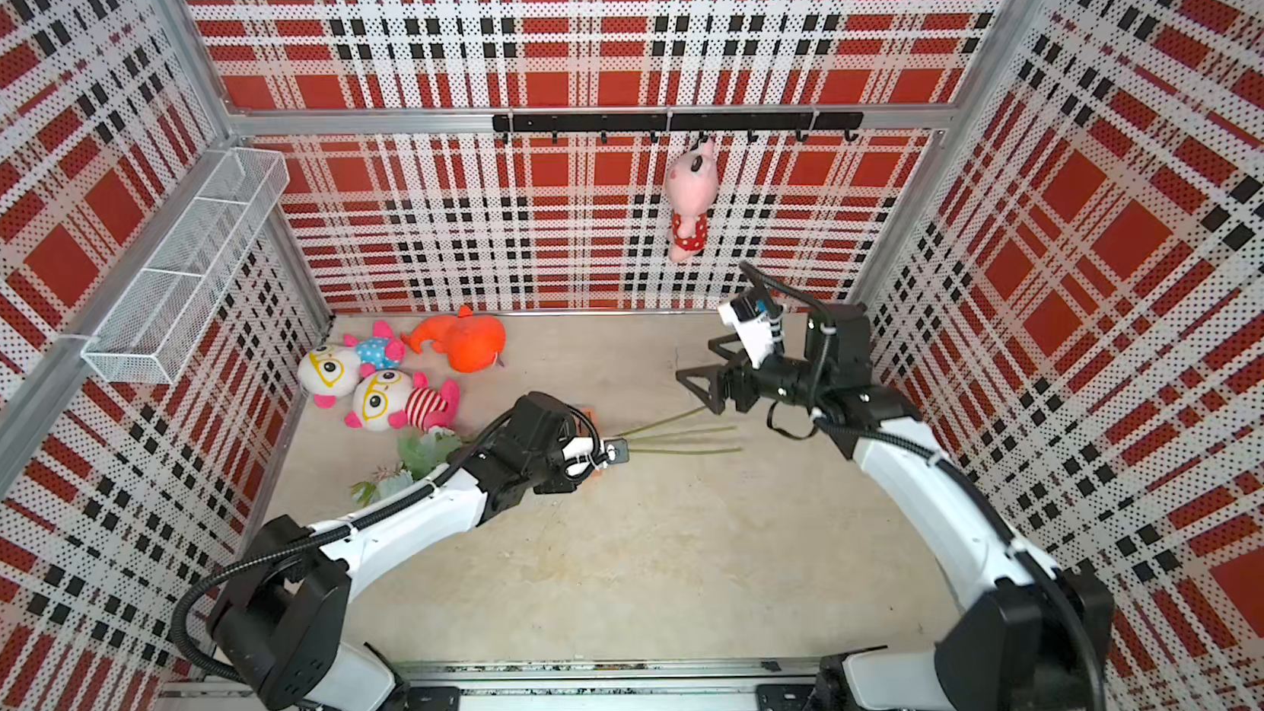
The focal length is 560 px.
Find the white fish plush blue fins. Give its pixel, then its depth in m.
(326, 370), 1.046 m
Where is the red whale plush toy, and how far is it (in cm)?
(470, 341), 109.8 cm
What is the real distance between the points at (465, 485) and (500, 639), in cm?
36.1
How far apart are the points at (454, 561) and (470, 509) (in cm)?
35.8
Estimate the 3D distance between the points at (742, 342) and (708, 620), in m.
0.434
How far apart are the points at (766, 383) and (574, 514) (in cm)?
41.0
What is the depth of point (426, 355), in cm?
116.9
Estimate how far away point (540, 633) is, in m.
0.822
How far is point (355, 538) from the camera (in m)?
0.478
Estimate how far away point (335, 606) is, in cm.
43.2
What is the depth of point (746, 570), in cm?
88.5
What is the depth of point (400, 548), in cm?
50.5
